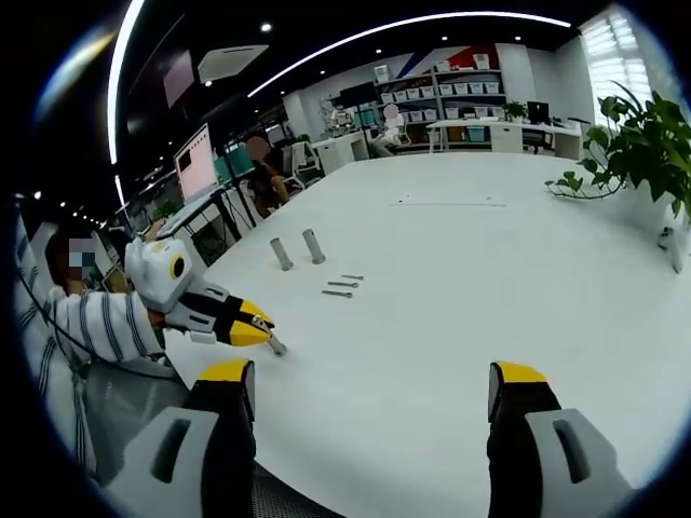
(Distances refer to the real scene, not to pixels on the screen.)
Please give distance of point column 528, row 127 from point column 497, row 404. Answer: 320.7cm
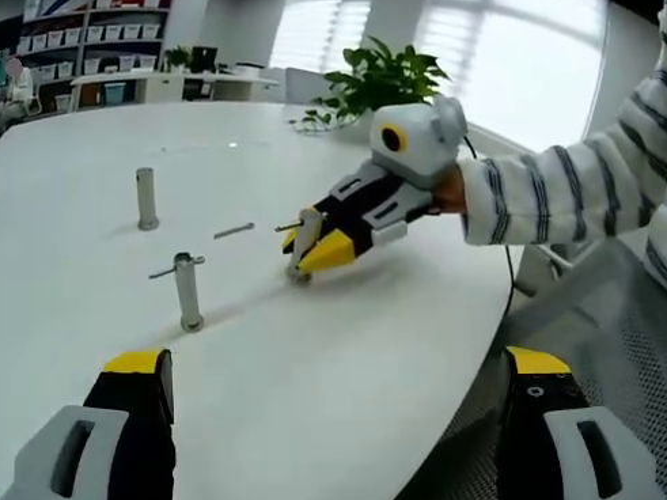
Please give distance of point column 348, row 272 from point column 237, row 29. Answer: 573.1cm
